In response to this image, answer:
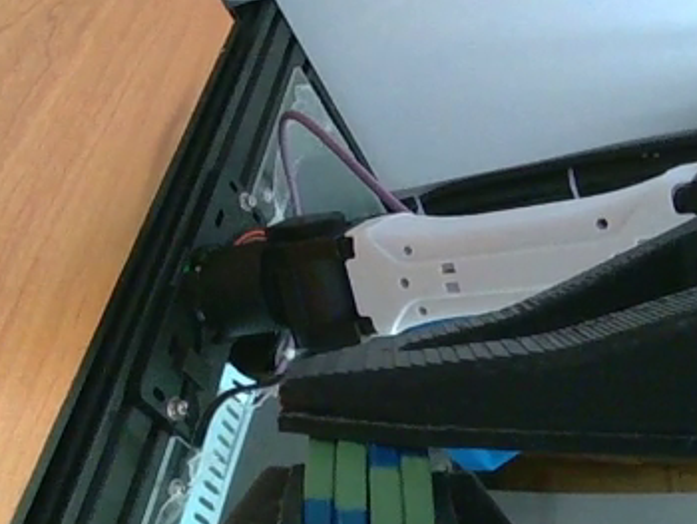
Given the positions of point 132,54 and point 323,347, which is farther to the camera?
point 132,54

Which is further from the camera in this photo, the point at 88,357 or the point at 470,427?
the point at 88,357

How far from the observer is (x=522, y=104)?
0.788 m

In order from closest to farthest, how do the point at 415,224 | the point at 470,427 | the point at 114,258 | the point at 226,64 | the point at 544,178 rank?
the point at 470,427, the point at 415,224, the point at 114,258, the point at 226,64, the point at 544,178

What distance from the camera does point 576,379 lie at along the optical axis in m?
0.079

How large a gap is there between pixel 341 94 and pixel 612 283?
0.721 meters

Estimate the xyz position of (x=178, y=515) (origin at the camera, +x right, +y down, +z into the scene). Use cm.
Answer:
(-10.7, 15.9, 49.6)

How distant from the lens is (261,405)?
0.603 meters

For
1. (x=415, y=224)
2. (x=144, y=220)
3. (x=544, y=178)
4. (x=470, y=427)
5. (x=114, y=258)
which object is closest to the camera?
(x=470, y=427)

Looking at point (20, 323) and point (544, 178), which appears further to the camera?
point (544, 178)

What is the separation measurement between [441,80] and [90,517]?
526 millimetres

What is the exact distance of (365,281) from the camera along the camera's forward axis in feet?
1.494

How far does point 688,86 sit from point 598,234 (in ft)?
1.467

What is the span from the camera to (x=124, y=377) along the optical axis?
47.0 cm

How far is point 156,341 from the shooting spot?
0.491m

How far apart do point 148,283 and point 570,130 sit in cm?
49.9

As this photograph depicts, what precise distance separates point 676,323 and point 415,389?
2.7 cm

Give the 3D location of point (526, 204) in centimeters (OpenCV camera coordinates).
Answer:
(19.7, -6.4, 85.4)

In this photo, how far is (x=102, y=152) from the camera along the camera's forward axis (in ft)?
1.602

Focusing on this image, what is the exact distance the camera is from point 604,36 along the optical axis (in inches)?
27.92

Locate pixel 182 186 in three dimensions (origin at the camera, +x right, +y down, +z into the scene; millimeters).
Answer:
(-117, -54, 554)

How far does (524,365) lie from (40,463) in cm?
38.5

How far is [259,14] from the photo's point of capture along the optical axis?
711 mm
